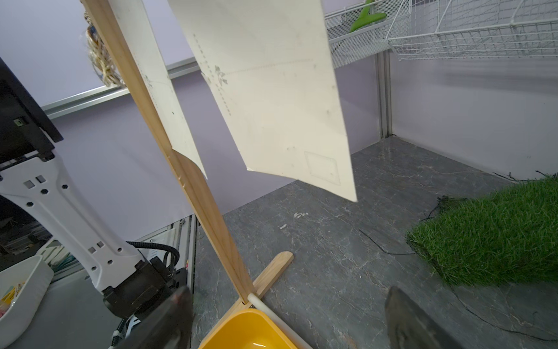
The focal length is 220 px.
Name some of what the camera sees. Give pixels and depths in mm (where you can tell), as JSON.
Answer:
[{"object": "hanging postcards", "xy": [269, 87], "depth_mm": 119}, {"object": "white rod", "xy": [303, 346]}]

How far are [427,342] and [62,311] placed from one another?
30.57 inches

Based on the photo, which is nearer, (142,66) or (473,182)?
(142,66)

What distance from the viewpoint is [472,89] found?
0.47m

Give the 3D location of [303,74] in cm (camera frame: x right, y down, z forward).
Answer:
(1.1, -4.2, 9.9)

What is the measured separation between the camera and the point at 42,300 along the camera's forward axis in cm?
59.7

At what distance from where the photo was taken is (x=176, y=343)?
0.09 meters

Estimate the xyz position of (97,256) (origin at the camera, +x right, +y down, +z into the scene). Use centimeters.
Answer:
(-26.4, 11.2, 33.0)

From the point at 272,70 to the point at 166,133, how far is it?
0.568 ft

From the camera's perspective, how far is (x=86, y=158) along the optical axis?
58.0 cm

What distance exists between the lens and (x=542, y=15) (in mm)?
335

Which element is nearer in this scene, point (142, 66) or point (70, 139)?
point (142, 66)

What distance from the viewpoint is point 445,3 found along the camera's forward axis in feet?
1.51

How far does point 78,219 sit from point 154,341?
1.075 ft

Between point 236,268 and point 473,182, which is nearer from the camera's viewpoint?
point 236,268

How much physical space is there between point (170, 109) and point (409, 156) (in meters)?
0.64

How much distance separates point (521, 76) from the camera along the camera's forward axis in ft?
1.26

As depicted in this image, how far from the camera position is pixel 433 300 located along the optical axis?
1.051 feet
